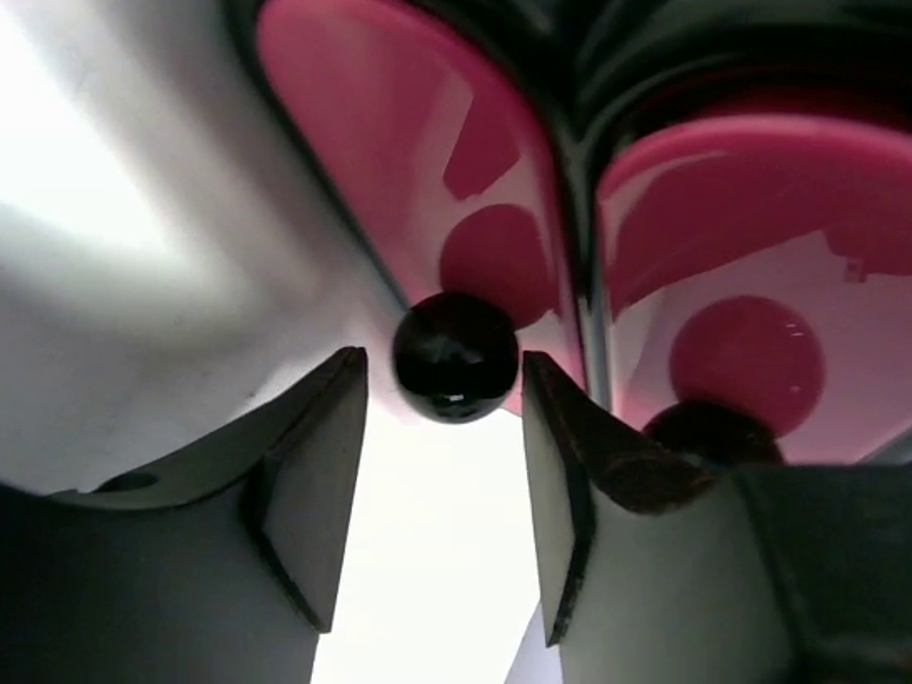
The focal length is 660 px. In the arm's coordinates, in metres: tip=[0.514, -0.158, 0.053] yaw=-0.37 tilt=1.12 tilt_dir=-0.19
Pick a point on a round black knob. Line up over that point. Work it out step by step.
Round black knob: at (454, 341)
Spot straight below the gripper: (318, 317)
Gap right in the image ≈ -0.008 m (measured in the arm's xy plane; from this camera angle, the point appears right of the landing spot)
Gap up in the image ≈ 0.018 m (measured in the arm's xy plane; from this camera angle, the point appears below the landing spot)
Image right, in the arm's axes = (cos(yaw), sin(yaw)) = (cos(-0.37), sin(-0.37)) = (0.932, -0.362)
Image up, in the arm's axes = (-sin(yaw), cos(yaw)) = (0.362, 0.932)
Move = gap right × image right + gap up × image up = -0.008 × (0.932, -0.362) + 0.018 × (0.362, 0.932) = (-0.001, 0.020) m
Goal = tip + move = (0.514, -0.158) + (-0.001, 0.020) = (0.513, -0.138) m
Length of the move = √((-0.001)² + 0.020²) = 0.02002 m
Lined up before moving (within 0.02 m)? 0.02002 ≥ 0.02, so no
